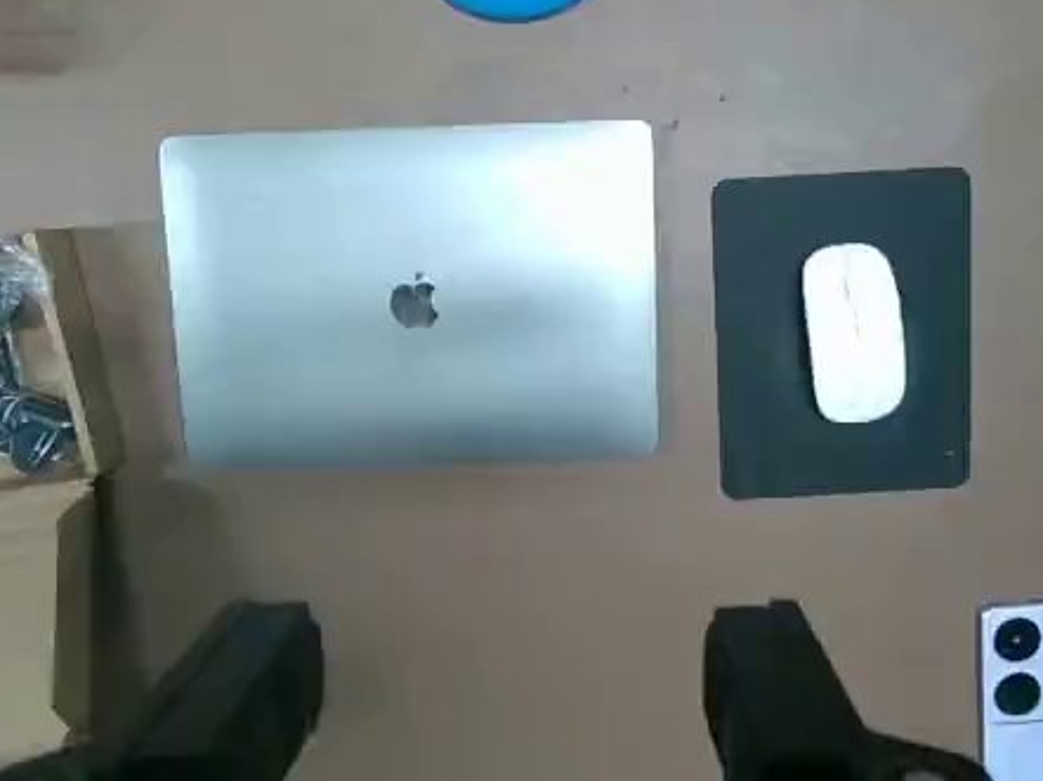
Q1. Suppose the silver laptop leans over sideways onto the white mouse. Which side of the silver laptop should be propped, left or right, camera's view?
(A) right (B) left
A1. A

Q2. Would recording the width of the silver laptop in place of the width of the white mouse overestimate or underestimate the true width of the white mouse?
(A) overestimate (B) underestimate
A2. A

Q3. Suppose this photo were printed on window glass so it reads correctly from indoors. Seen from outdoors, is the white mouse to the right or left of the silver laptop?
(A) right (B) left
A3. B

